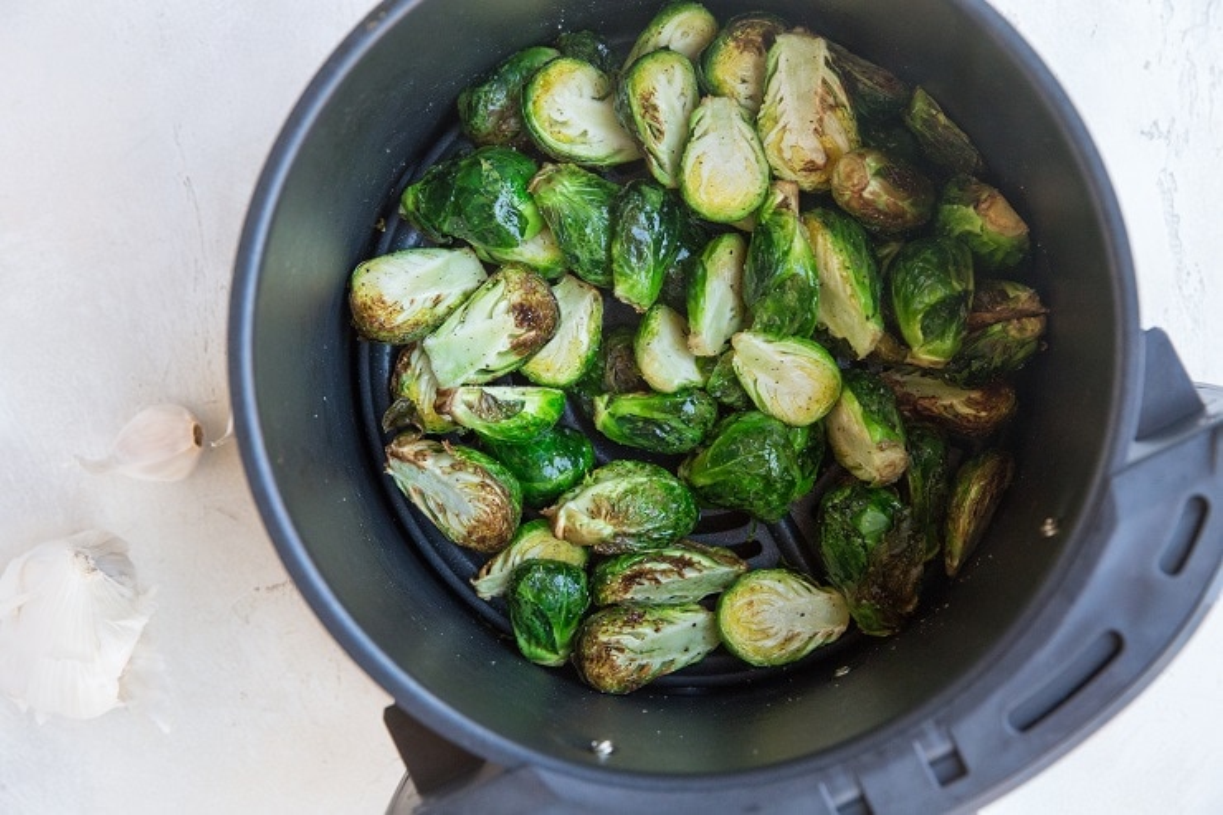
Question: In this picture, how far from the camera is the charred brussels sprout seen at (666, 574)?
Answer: About 39.4 cm.

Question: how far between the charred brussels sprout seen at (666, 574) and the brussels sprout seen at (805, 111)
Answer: About 12.3 cm.

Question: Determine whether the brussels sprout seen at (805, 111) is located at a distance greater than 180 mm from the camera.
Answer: Yes.

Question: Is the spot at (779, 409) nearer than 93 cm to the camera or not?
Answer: Yes.

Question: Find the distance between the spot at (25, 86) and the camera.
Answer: About 42.5 cm.

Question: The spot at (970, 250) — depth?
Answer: About 37.8 cm.

